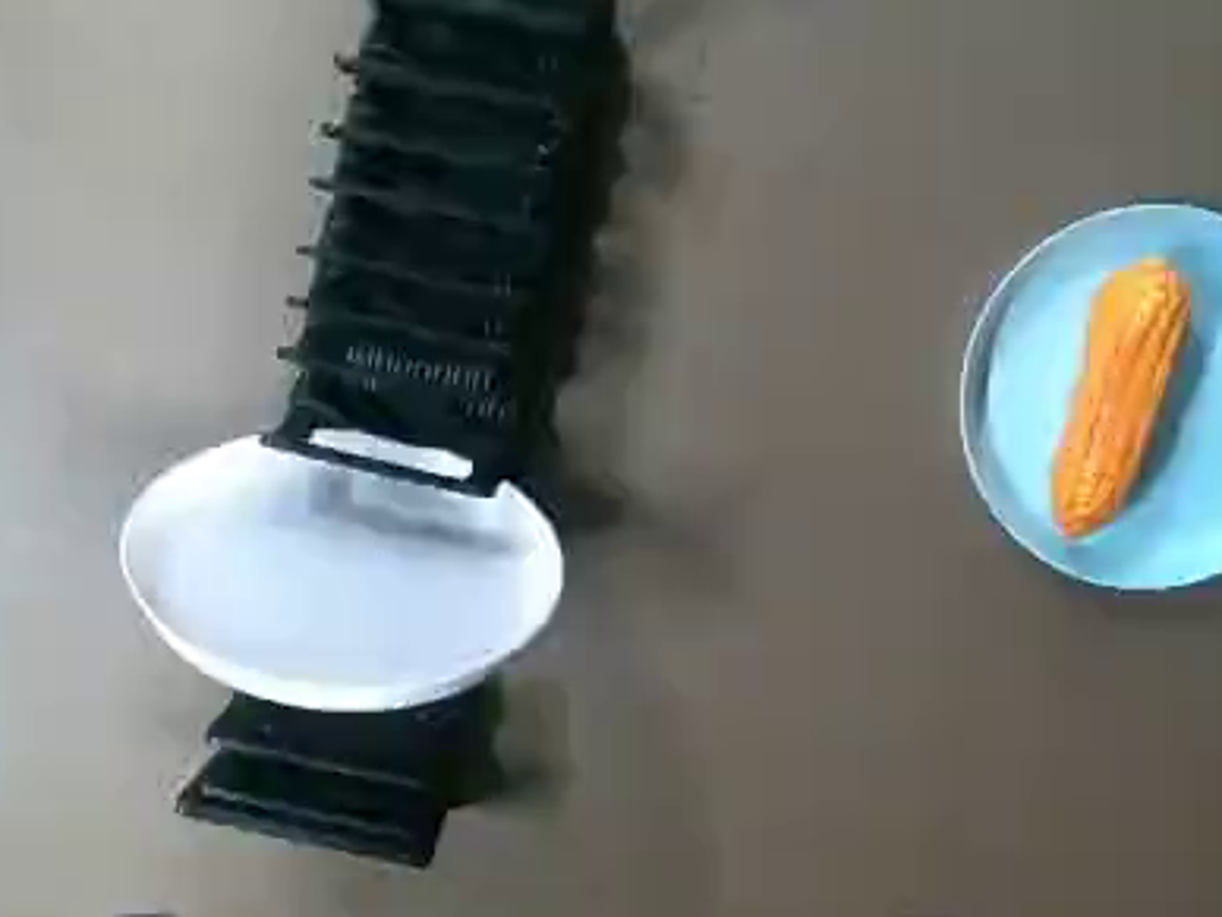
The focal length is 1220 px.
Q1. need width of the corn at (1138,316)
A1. 3.8 cm

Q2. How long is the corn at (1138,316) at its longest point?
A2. 13.1 cm

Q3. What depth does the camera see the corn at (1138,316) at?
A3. 55.4 cm

